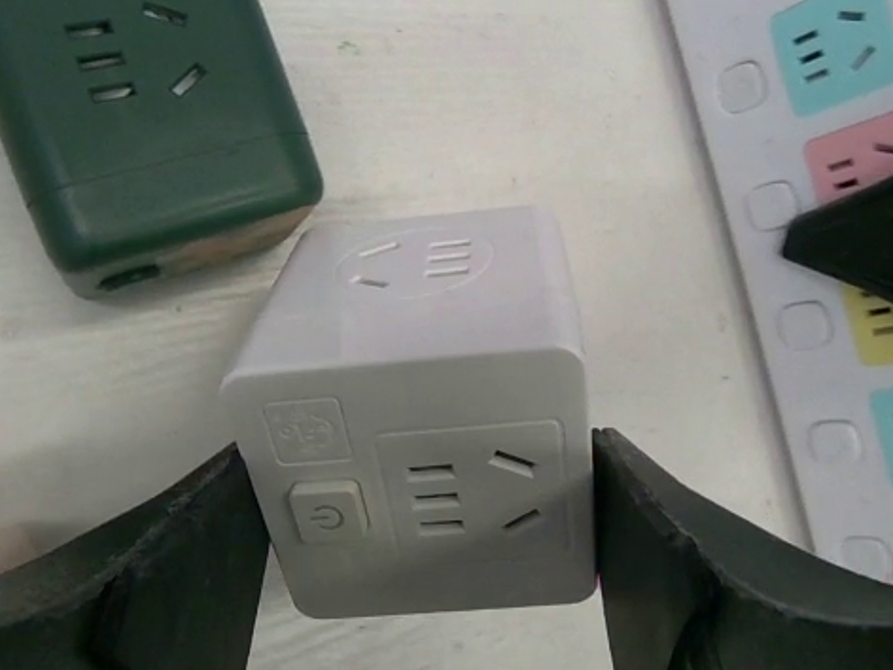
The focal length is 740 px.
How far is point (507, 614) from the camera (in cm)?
22.3
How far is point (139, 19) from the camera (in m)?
0.143
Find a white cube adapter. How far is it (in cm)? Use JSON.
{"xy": [419, 413], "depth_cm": 11.4}
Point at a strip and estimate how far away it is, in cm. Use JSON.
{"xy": [842, 163], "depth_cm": 23.3}
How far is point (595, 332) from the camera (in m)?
0.246
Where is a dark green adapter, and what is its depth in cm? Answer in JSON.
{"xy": [135, 89], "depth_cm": 14.2}
